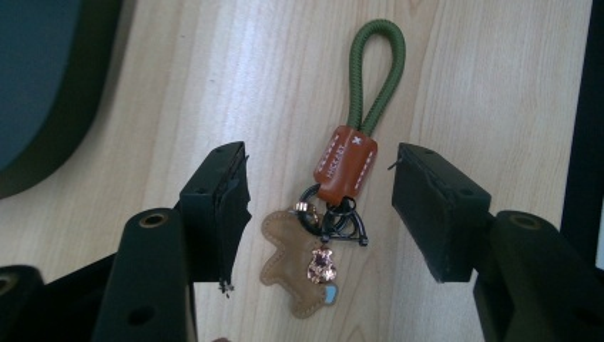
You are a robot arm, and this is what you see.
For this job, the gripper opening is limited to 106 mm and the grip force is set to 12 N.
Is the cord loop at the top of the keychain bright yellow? No, it is green.
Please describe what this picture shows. The picture shows a keychain with a cord loop, a brown leather piece and a tan charm lying on a light wood-grain surface between the open black jaws of a gripper.
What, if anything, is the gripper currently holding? The gripper is not holding anything, as its jaws are open on either side of the keychain.
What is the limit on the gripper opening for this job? The gripper opening is limited to 106 mm.
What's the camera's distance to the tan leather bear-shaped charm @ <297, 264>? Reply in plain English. Depth: 16.6cm.
